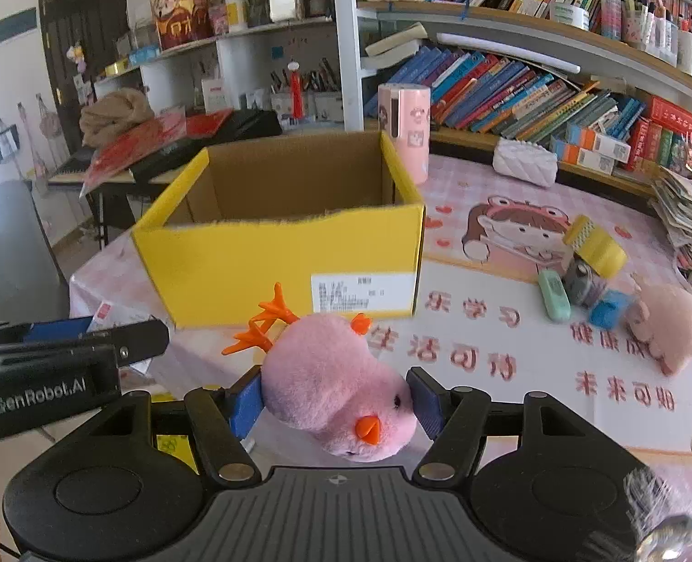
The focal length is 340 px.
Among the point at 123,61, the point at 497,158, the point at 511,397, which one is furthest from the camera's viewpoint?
the point at 123,61

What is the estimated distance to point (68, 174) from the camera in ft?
2.746

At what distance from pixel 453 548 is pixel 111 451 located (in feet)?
0.218

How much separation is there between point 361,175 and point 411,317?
208 millimetres

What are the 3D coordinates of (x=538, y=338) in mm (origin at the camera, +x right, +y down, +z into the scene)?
(181, 53, 281)

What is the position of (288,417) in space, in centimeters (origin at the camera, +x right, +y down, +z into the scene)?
(-2.0, 4.9, 11.4)

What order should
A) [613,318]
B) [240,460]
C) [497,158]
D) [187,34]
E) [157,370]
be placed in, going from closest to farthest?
[240,460]
[613,318]
[157,370]
[497,158]
[187,34]

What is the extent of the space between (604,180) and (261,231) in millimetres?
671

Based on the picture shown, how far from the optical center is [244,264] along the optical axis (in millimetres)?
260

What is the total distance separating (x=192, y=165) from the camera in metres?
0.349

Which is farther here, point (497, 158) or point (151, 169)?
point (151, 169)

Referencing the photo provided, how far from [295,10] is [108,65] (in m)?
1.438

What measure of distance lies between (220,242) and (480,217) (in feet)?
1.161

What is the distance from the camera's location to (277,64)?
92.6 cm

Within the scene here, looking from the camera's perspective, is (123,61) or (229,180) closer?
(229,180)

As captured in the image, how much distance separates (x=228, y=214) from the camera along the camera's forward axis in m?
0.452

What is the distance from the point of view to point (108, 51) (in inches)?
44.40

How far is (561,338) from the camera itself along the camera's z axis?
0.911ft

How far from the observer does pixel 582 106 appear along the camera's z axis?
0.511 meters

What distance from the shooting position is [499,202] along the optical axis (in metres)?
0.484

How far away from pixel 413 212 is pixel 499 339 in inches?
5.62

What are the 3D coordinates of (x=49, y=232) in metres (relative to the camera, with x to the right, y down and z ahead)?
(-2.133, -0.377, 1.752)

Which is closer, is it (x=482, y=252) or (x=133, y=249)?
(x=482, y=252)
